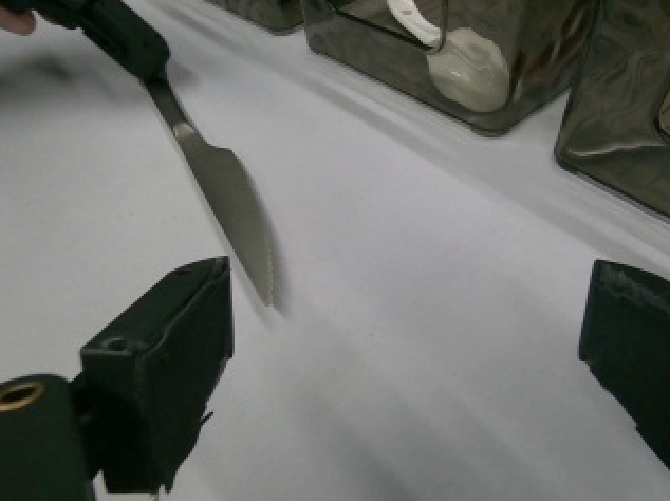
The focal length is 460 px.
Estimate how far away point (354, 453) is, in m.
0.126
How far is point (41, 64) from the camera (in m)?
0.316
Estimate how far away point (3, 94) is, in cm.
29.2
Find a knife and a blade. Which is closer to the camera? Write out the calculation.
Knife: pixel (117, 30), depth: about 24.3 cm
Blade: pixel (216, 168), depth: about 21.7 cm
Compare the depths: 21.7 < 24.3
Answer: blade
